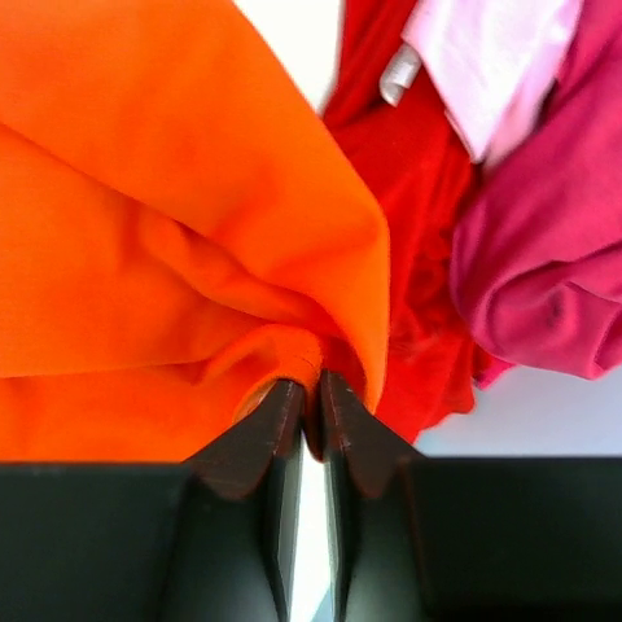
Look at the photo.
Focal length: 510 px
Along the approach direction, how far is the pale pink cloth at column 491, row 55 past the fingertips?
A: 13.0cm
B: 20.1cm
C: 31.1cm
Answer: A: 13.0cm
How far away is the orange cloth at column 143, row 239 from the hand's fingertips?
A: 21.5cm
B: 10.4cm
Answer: B: 10.4cm
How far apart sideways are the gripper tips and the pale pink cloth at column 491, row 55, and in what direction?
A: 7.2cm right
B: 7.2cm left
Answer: A: 7.2cm right
